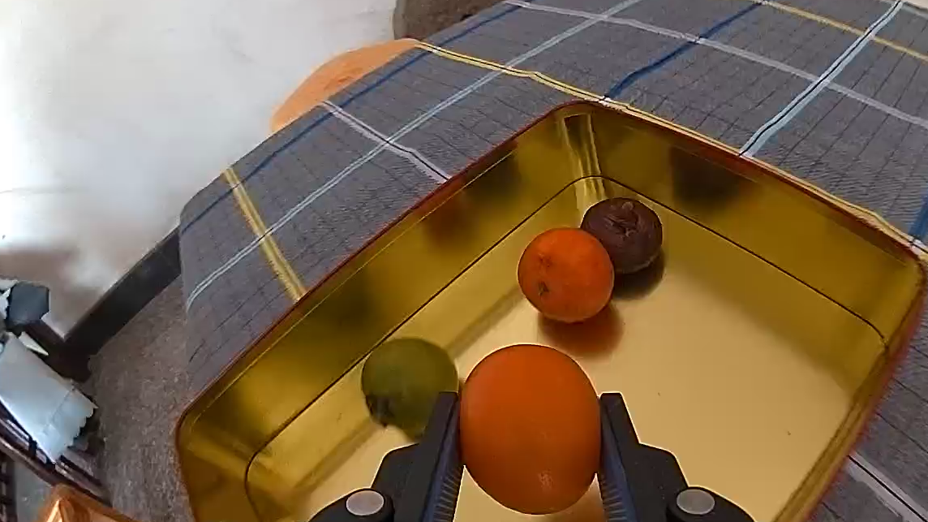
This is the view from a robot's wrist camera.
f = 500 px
Looking at the orange fruit at (529, 407), how wide is it?
(A) 3.0 centimeters (B) 1.7 centimeters (C) 5.4 centimeters
Answer: (A)
The green fruit at (402, 378) and the orange fruit at (529, 407): which one is nearer to the camera?
(A) the green fruit (B) the orange fruit
Answer: (B)
